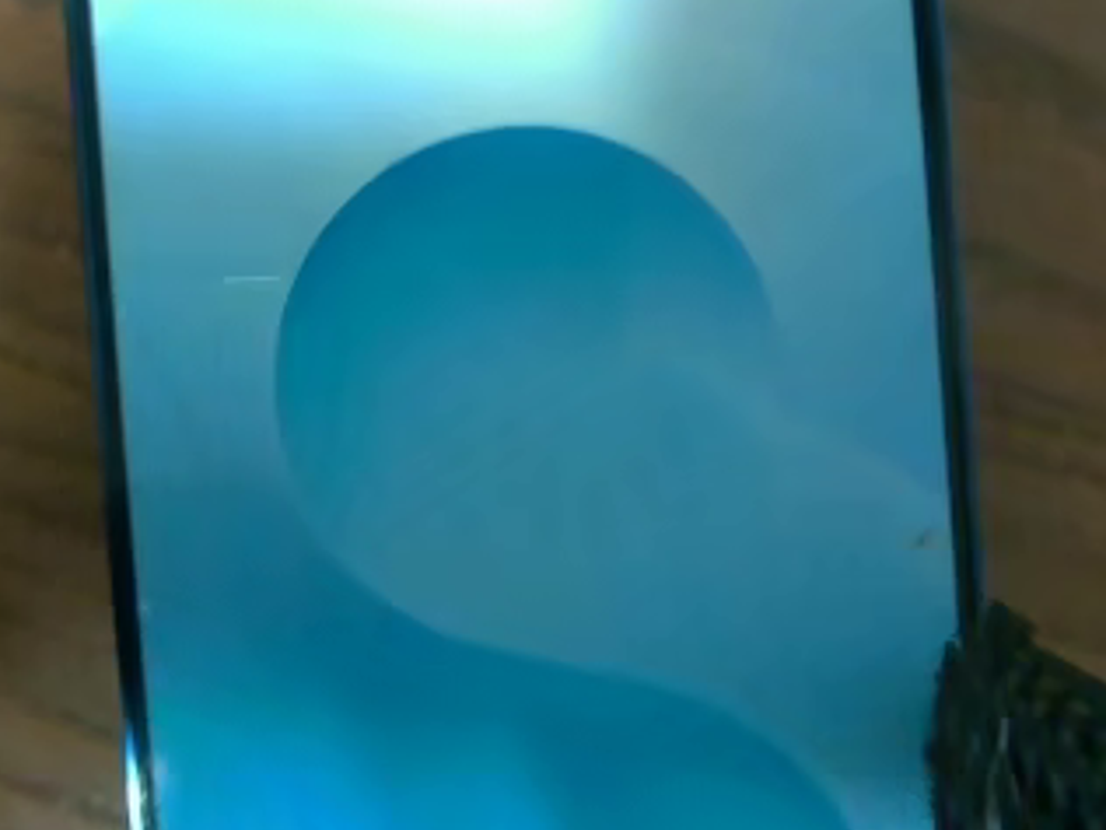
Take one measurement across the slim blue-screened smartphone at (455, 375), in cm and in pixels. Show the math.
Real size ≈ 7.5 cm
Endpoints: (103, 399), (958, 341)
Apparent size = sqrt((958 - 103)^2 + (399 - 341)^2) = 857 px
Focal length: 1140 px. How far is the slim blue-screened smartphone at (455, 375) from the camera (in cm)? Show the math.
Distance = focal length * real size / apparent size = 1140 * 7.5 / 857 = 10.0 cm
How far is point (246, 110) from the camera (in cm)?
10.0
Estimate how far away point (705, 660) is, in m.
0.097
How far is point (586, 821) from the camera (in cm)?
9.7
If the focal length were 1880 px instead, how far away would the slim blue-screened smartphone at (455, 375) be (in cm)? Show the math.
Distance = focal length * real size / apparent size = 1880 * 7.5 / 857 = 16.5 cm
